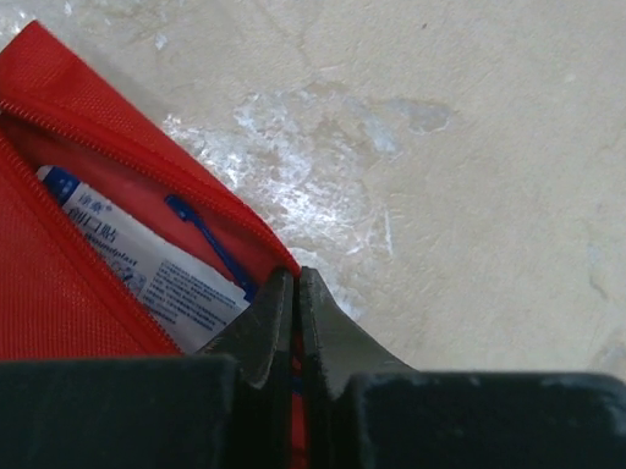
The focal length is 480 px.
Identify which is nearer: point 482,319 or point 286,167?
point 286,167

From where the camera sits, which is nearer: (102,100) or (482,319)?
(102,100)

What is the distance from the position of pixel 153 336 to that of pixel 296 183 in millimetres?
83

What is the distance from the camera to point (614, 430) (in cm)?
3.1

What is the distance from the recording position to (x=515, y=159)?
8.62 inches

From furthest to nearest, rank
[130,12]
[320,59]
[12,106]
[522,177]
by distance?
[522,177] → [320,59] → [130,12] → [12,106]

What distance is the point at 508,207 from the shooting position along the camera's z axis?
8.67 inches

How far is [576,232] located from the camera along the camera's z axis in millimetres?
236

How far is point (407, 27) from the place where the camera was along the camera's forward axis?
19.4 centimetres

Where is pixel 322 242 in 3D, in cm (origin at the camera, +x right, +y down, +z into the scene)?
(0.4, 0.3, 19.2)

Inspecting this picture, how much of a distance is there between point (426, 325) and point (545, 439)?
7.34 inches

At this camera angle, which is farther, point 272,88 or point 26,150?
point 272,88

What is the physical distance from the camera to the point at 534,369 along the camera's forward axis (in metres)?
0.034

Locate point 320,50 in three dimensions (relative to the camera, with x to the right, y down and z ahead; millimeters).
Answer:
(3, -71, 183)

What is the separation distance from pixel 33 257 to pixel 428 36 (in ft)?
0.549

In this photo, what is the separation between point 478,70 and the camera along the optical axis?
20.8 cm

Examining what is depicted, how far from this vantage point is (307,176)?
0.187 m

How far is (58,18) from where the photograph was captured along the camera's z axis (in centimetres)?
15.2

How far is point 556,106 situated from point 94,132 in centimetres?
20.0

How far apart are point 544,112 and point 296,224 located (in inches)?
5.10

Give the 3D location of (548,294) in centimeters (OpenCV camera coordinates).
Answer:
(11.3, 2.9, 23.4)

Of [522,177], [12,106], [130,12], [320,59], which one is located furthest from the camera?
[522,177]

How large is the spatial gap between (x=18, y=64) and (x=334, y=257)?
125 mm
